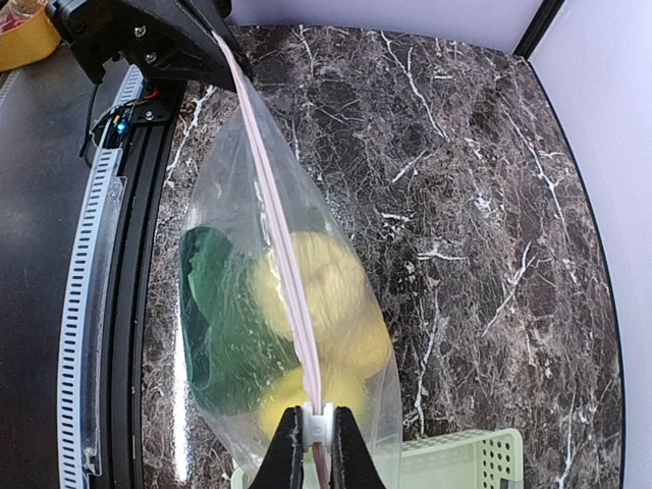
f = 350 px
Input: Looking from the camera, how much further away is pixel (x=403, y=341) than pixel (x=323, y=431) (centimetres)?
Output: 31.2 centimetres
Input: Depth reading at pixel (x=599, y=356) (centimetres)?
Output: 40.0 centimetres
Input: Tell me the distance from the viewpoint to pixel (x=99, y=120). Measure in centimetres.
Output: 47.7 centimetres
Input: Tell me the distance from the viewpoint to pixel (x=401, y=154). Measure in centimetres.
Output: 49.1 centimetres
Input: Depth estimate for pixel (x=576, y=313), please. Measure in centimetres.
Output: 42.2 centimetres
